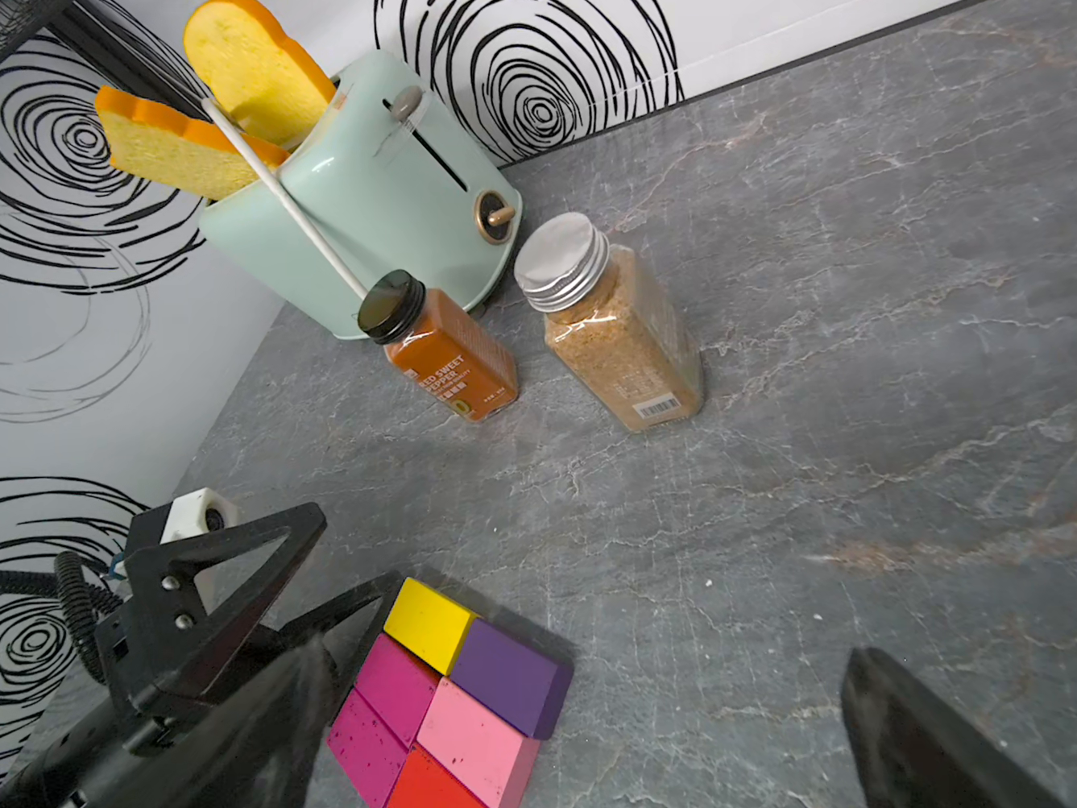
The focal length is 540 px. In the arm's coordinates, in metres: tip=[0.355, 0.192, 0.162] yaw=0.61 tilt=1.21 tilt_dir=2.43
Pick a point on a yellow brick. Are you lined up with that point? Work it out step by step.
Yellow brick: pixel (426, 622)
Where the gripper would land if it went straight down: (814, 755)
Offset right in the image ≈ -0.189 m
Offset up in the image ≈ 0.063 m
Image right, in the arm's axes = (cos(yaw), sin(yaw)) = (cos(0.61), sin(0.61)) = (0.820, 0.573)
Image up, in the arm's axes = (-sin(yaw), cos(yaw)) = (-0.573, 0.820)
Move = offset right × image right + offset up × image up = -0.189 × (0.820, 0.573) + 0.063 × (-0.573, 0.820) = (-0.191, -0.057) m
Target = tip + move = (0.355, 0.192) + (-0.191, -0.057) = (0.164, 0.135) m
Distance to move = √((-0.191)² + (-0.057)²) = 0.199 m
Lined up (within 0.02 m)? 0.199 ≥ 0.02, so no
